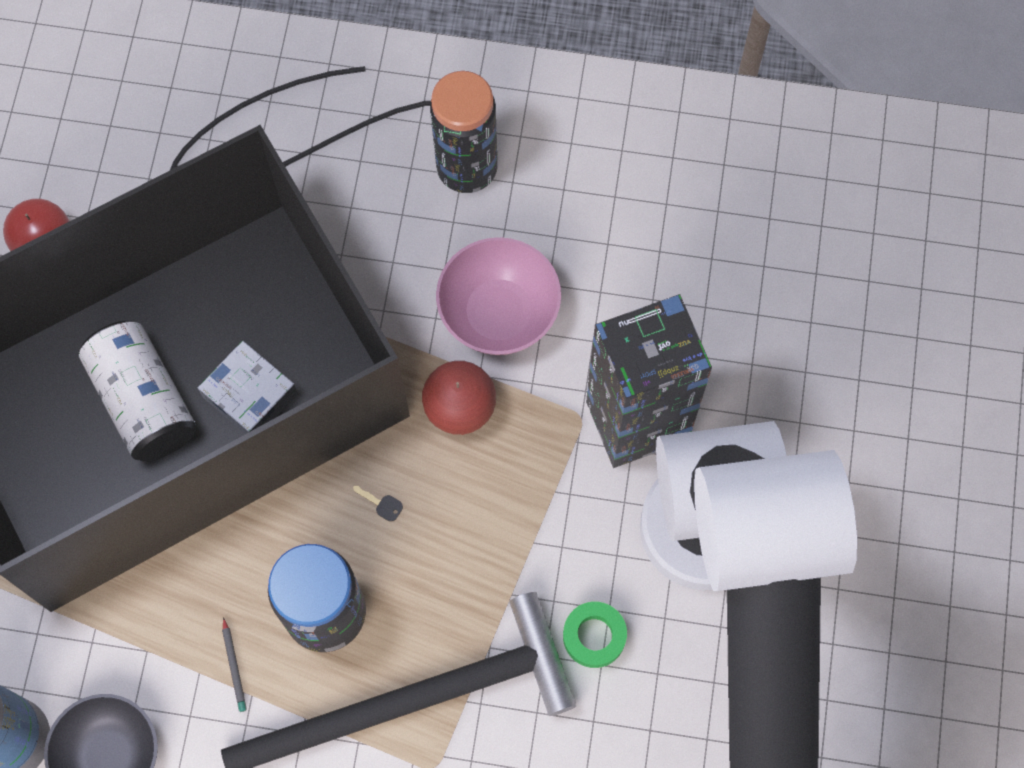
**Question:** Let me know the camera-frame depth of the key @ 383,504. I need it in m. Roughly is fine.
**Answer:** approximately 1.6 metres

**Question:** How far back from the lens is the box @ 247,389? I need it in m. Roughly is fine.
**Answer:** approximately 1.6 metres

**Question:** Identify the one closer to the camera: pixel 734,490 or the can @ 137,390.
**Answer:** pixel 734,490

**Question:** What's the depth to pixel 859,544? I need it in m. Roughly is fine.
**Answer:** approximately 1.6 metres

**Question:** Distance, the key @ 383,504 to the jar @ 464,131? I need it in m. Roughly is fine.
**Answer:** approximately 0.4 metres

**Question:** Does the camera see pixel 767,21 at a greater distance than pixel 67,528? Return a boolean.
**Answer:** true

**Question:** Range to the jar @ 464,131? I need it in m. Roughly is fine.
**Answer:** approximately 1.6 metres

